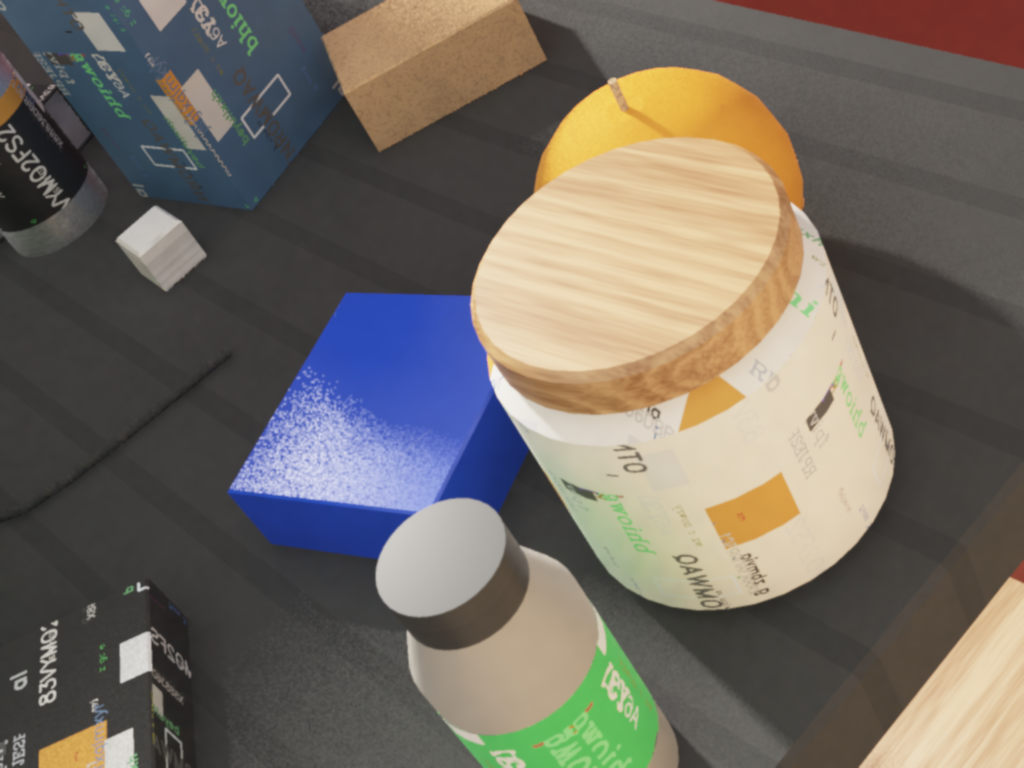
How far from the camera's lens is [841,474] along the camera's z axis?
385mm

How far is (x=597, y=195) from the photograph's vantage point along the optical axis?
1.277 ft

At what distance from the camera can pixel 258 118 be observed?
62.1 centimetres

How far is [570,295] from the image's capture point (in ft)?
1.209

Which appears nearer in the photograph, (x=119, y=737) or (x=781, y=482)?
(x=781, y=482)

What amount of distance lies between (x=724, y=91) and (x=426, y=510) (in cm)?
17.0

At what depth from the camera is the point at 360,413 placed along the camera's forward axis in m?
0.475

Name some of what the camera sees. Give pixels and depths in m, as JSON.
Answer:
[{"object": "cube", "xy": [161, 248], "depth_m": 0.603}, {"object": "jar", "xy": [686, 372], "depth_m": 0.347}]

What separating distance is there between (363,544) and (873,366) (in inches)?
6.14

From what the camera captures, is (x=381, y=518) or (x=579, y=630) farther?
(x=381, y=518)

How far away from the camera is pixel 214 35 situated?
0.597m

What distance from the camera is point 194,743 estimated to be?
452mm

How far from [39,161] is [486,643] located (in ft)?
1.291

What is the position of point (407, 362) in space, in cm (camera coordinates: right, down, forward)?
(-3.2, -0.7, 48.1)

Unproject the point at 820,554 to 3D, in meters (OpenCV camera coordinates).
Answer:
(0.077, 0.042, 0.394)

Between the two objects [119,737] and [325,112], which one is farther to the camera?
[325,112]

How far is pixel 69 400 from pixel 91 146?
0.171 metres

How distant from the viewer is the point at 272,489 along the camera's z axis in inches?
18.42
